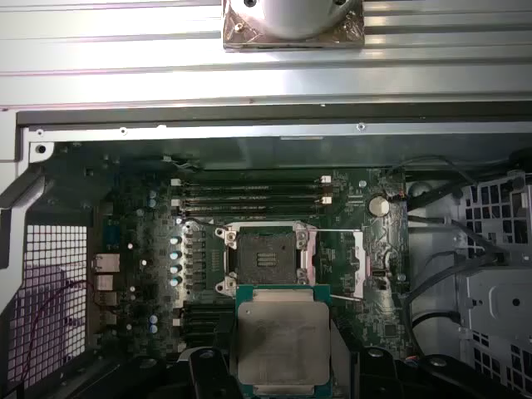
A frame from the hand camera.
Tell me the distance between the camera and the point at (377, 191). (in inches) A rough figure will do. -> roughly 13 inches
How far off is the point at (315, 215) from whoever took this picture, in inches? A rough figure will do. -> roughly 13 inches
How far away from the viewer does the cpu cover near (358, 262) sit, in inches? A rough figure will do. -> roughly 13 inches
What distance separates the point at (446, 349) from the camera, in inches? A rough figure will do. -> roughly 13 inches
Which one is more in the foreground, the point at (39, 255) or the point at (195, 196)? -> the point at (39, 255)
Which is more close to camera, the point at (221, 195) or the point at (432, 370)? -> the point at (432, 370)
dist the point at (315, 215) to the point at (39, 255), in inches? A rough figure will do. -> roughly 9 inches
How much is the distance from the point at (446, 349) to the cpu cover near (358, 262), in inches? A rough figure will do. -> roughly 5 inches
